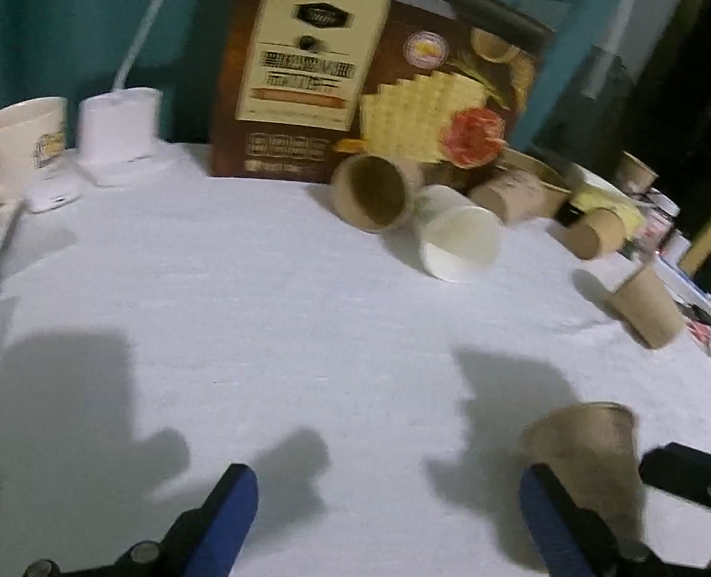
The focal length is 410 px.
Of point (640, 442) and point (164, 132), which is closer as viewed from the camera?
point (640, 442)

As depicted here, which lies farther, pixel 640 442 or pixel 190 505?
pixel 640 442

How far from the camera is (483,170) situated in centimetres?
46.8

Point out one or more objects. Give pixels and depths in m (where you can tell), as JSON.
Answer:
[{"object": "teal curtain", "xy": [30, 12]}, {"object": "cream mug", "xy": [20, 140]}, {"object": "desk", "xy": [293, 334], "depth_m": 0.255}, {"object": "brown cracker box", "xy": [372, 77], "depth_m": 0.363}]

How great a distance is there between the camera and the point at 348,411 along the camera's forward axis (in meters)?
0.221

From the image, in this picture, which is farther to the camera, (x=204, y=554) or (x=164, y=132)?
(x=164, y=132)

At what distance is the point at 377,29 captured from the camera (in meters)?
0.328

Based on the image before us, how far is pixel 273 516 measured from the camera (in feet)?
0.533

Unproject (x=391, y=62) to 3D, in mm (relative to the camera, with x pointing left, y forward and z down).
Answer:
(-30, 355, -226)

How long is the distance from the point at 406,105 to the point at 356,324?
0.826 feet

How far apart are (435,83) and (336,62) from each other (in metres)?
0.106

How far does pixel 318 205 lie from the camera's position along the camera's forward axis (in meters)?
0.392

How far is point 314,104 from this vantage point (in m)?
0.371

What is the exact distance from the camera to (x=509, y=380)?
0.274 metres

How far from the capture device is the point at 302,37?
320mm

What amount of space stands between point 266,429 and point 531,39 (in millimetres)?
459

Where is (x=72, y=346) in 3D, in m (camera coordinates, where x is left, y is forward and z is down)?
(0.172, 0.199, 0.026)

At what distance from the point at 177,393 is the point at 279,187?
0.851 feet
